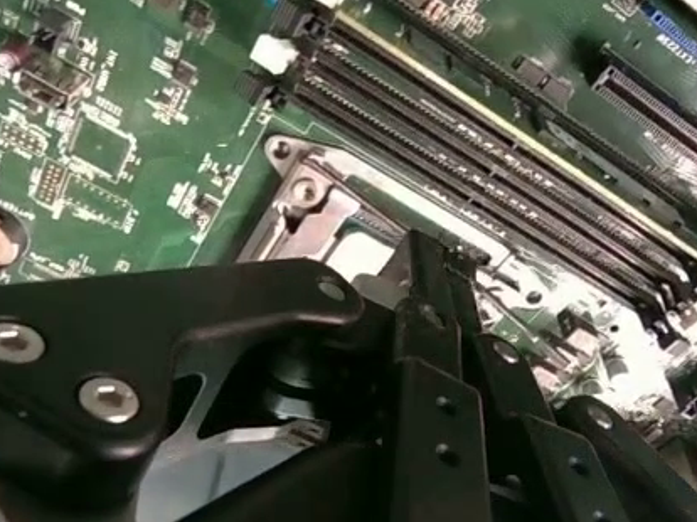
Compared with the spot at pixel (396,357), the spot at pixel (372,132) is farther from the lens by 0.083 m.
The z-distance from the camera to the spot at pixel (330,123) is 0.186 m.
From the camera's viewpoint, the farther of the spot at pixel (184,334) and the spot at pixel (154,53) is the spot at pixel (154,53).
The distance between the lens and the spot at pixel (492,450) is 0.101 m.
